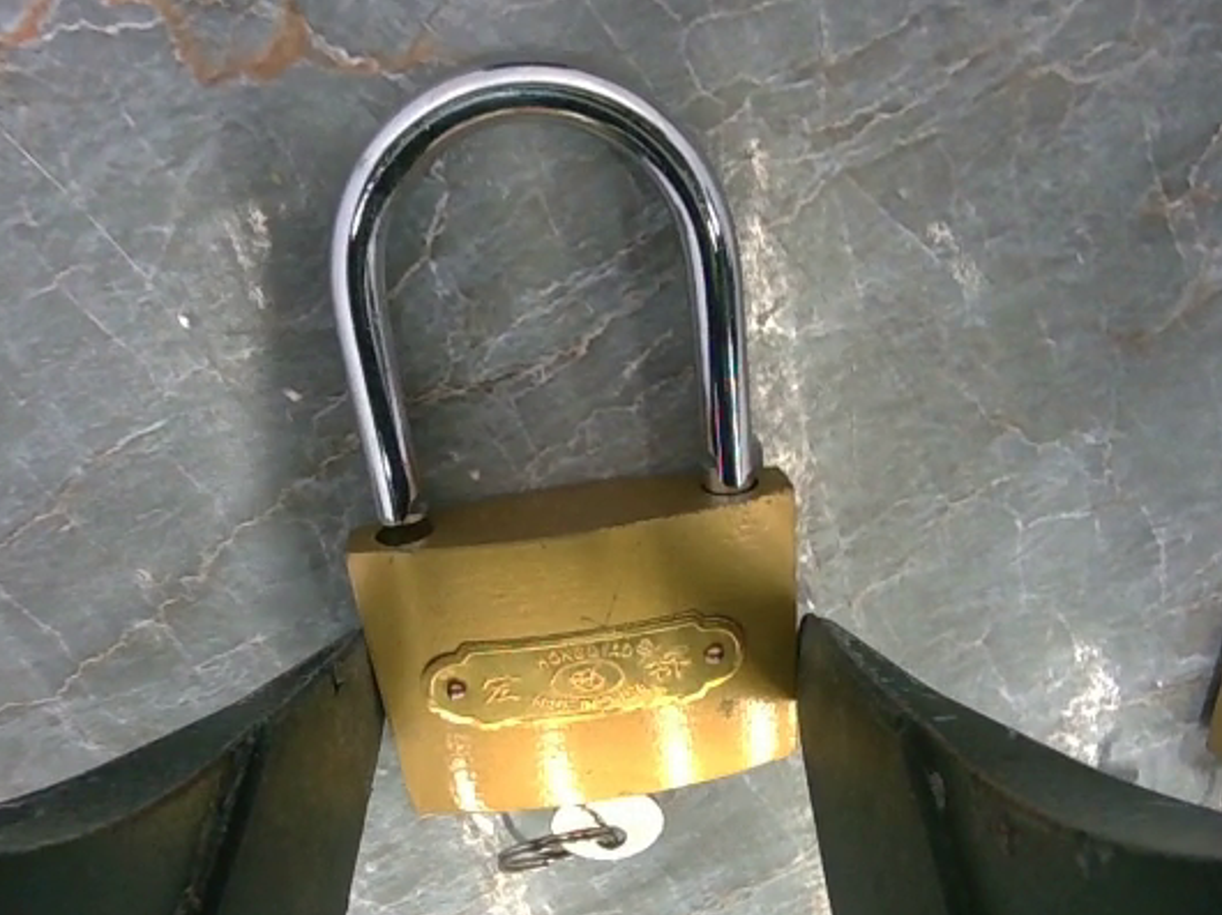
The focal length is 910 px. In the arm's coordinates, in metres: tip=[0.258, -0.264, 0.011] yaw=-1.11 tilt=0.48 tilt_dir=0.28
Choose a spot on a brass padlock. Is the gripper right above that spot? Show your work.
Brass padlock: at (582, 644)
Spot straight below the gripper: (589, 646)
Gap right in the picture ≈ -0.002 m
Gap up in the picture ≈ 0.007 m
Picture right, in the arm's axes = (cos(yaw), sin(yaw)) = (cos(-1.11), sin(-1.11)) = (0.445, -0.896)
Picture up, in the arm's axes = (-sin(yaw), cos(yaw)) = (0.896, 0.445)
Move = gap right · picture right + gap up · picture up = -0.002 · (0.445, -0.896) + 0.007 · (0.896, 0.445) = (0.005, 0.005) m
New position = tip + move = (0.258, -0.264) + (0.005, 0.005) = (0.263, -0.259) m
Length of the move = √(0.005² + 0.005²) = 0.007 m
Lined up (within 0.02 m)? 0.007 < 0.02, so yes
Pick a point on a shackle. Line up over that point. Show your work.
Shackle: at (489, 93)
Spot straight below the gripper: (589, 646)
Gap right in the picture ≈ -0.012 m
Gap up in the picture ≈ 0.082 m
Picture right, in the arm's axes = (cos(yaw), sin(yaw)) = (cos(-1.11), sin(-1.11)) = (0.445, -0.896)
Picture up, in the arm's axes = (-sin(yaw), cos(yaw)) = (0.896, 0.445)
Move = gap right · picture right + gap up · picture up = -0.012 · (0.445, -0.896) + 0.082 · (0.896, 0.445) = (0.068, 0.047) m
New position = tip + move = (0.258, -0.264) + (0.068, 0.047) = (0.326, -0.217) m
Length of the move = √(0.068² + 0.047²) = 0.083 m
Lined up before moving (within 0.02 m)? 0.083 ≥ 0.02, so no
